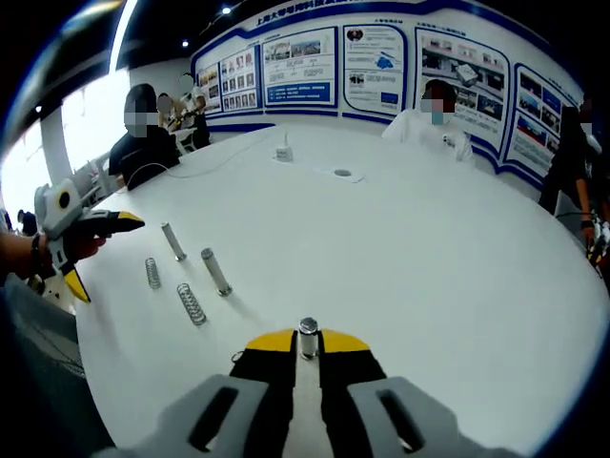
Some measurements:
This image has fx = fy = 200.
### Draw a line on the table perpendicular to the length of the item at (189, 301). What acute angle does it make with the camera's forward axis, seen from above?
~44°.

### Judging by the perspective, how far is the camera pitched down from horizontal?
~38°.

